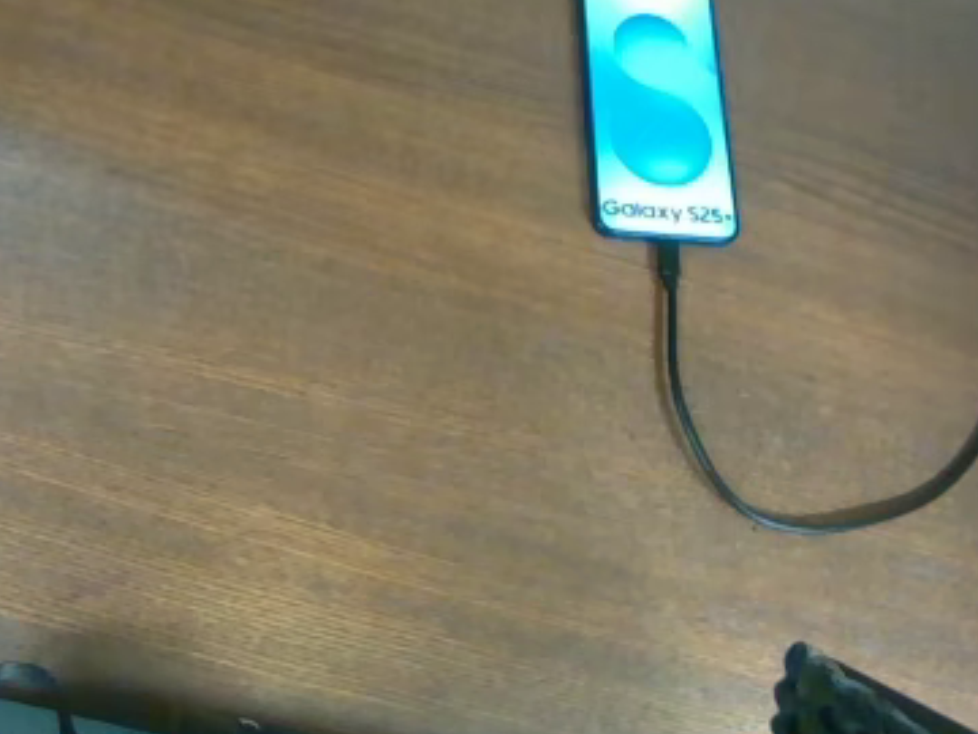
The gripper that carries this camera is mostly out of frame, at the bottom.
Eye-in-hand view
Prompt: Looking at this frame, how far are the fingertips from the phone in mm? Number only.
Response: 444

